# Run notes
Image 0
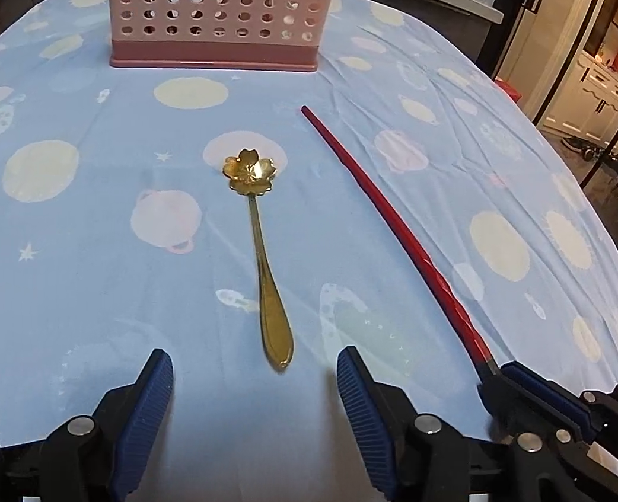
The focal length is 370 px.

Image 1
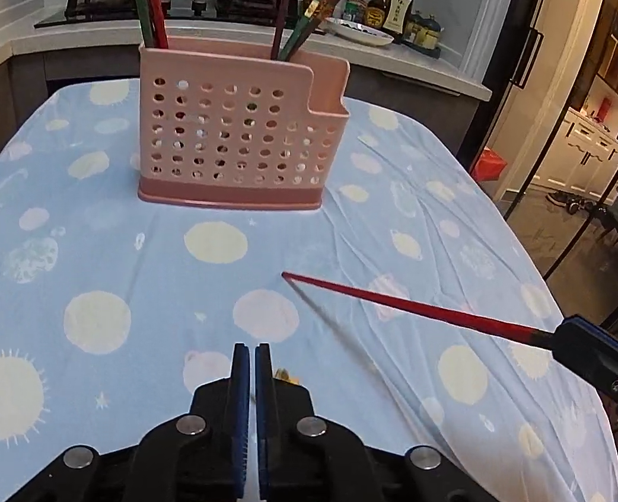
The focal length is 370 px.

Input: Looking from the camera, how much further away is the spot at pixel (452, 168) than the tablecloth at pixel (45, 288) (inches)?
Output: 13.5
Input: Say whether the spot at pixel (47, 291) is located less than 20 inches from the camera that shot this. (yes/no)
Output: yes
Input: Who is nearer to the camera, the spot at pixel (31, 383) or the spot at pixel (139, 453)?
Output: spot at pixel (139, 453)
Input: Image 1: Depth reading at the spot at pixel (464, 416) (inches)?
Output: 9.6
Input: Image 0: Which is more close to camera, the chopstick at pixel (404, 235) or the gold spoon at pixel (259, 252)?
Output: gold spoon
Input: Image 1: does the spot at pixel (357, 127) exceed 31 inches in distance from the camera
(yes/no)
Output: no
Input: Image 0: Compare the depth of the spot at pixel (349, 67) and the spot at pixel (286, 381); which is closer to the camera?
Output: spot at pixel (286, 381)
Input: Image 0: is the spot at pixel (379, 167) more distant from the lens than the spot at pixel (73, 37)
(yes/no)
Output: no
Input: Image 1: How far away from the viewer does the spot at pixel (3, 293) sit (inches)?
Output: 7.8
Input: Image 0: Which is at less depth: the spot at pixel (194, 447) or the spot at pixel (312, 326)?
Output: spot at pixel (194, 447)
